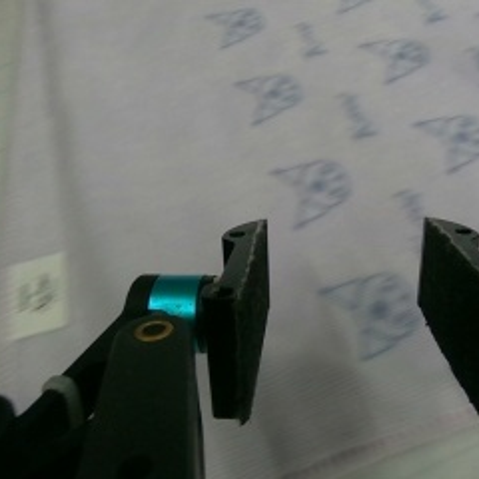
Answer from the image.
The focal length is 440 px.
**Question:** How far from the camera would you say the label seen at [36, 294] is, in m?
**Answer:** Roughly 0.153 metres.

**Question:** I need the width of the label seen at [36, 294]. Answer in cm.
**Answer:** About 2.2 centimetres across.

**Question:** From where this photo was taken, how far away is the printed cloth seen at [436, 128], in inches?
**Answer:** Around 7.1 inches.

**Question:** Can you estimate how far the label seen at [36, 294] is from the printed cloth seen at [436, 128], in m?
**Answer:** Just about 0.166 metres.

